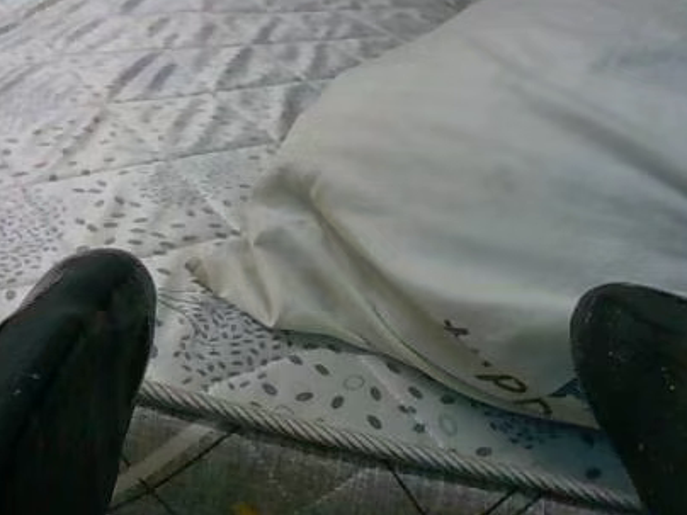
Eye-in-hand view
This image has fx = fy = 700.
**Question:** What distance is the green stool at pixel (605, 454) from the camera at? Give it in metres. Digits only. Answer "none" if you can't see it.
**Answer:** none

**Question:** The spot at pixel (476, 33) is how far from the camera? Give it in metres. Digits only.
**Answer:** 0.385

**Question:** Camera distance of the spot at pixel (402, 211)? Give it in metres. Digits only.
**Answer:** 0.316

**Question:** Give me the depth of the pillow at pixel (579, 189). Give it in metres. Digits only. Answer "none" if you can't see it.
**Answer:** 0.293

